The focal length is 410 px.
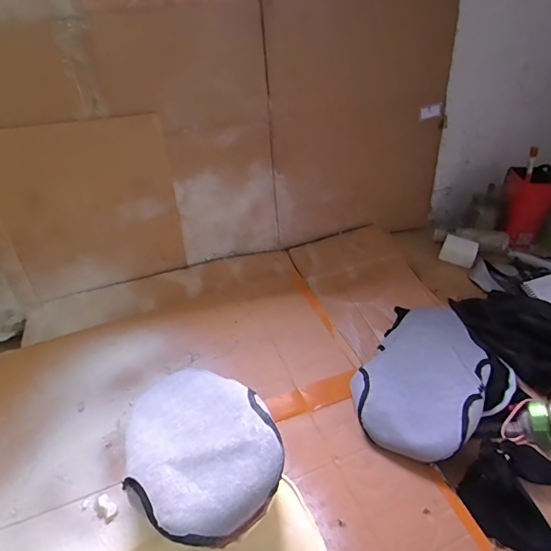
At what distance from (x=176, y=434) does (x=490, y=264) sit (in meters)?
0.93

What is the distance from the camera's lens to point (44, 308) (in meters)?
1.07

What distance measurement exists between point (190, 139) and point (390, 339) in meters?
0.65

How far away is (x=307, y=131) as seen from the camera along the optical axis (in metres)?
1.14

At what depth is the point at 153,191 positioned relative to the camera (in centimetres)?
102.2

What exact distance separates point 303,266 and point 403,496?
2.040 ft

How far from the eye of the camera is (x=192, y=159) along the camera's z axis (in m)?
1.01

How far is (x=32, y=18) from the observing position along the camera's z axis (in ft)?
2.67

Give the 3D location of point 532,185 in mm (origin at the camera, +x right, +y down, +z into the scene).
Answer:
(701, -246, 1129)

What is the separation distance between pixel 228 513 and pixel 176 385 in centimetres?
24.6

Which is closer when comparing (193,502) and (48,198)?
(193,502)

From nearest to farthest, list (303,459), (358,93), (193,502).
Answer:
(193,502) < (303,459) < (358,93)

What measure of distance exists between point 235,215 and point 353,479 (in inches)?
27.35

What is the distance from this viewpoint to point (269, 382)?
843mm

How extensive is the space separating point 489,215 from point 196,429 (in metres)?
1.02

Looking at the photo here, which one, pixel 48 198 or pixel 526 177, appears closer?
pixel 48 198

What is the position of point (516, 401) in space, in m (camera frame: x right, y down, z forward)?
(0.440, 0.230, 0.759)

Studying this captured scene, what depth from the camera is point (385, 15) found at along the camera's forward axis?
3.203 ft

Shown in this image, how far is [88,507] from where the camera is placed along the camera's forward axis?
660mm

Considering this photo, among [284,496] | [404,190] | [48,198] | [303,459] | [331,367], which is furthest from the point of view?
[404,190]

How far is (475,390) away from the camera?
2.425 feet

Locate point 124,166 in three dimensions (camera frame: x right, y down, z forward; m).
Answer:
(-0.354, -0.256, 0.970)

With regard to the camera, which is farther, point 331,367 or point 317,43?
point 317,43
